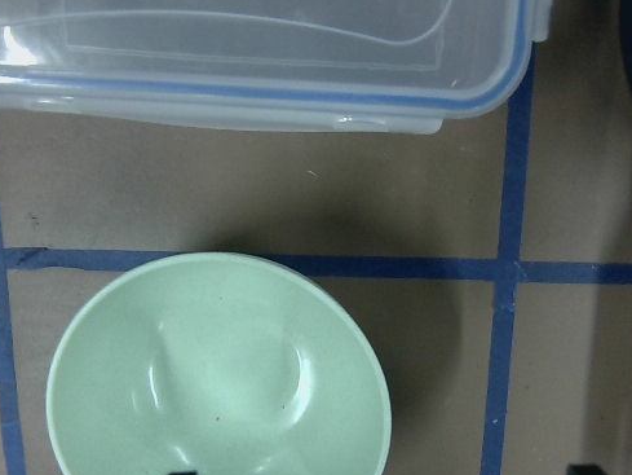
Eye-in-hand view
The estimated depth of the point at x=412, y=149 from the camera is 26.2 centimeters.
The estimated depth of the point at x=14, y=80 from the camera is 19.6 centimeters.
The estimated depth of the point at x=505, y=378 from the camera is 27.6 centimeters.
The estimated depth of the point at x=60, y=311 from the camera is 28.7 centimeters.
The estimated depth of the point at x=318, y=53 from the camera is 21.0 centimeters.
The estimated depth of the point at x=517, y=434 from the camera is 28.1 centimeters.
